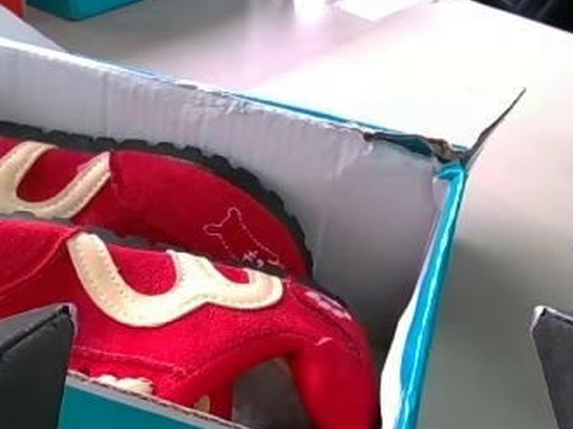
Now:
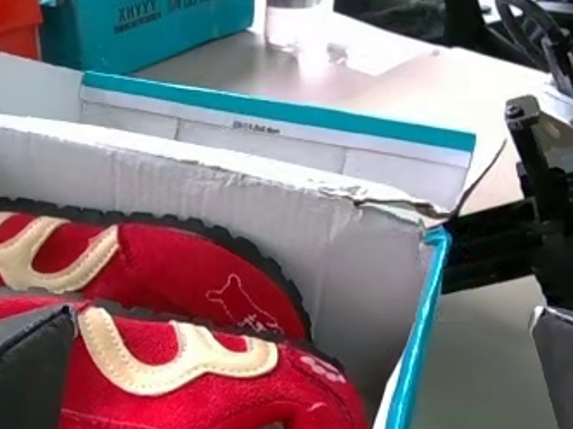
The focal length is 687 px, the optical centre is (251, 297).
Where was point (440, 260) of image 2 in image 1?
[456, 195]
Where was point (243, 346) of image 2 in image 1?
[245, 278]
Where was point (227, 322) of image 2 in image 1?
[226, 257]
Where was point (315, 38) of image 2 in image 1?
out of view
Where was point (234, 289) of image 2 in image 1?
[234, 223]
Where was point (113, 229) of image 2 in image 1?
[104, 156]
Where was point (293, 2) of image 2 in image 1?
out of view
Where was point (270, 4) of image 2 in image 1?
out of view
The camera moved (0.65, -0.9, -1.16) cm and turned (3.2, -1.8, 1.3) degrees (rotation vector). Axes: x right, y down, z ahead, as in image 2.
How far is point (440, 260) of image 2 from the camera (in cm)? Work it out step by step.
Same point in image 1: (456, 195)
Lens distortion: small
Without the rotation = (456, 195) rotated by (-3.2, 1.8, -1.3) degrees = (476, 228)
Shift in x = 476 − 440 = 36 px
Pixels from centre = 476 − 251 = 225 px
Depth = (focal length × move right − pixels from centre × move ahead) ÷ shift = (687 × 0.65 − 225 × (-1.16)) ÷ 36 = (446.55 − (-261)) ÷ 36 = 707.55 ÷ 36 = 19.7 cm
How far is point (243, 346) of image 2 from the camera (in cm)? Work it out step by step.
Same point in image 1: (245, 278)
Lens distortion: small
Without the rotation = (245, 278) rotated by (-3.2, 1.8, -1.3) degrees = (267, 316)
Shift in y = 316 − 346 = -30 px
Pixels from centre = 316 − 297 = 19 px
Depth = (focal length × move down − pixels from centre × move ahead) ÷ shift = (687 × (-0.9) − 19 × (-1.16)) ÷ (-30) = (-618.3 − (-22.04)) ÷ (-30) = -596.26 ÷ (-30) = 19.9 cm
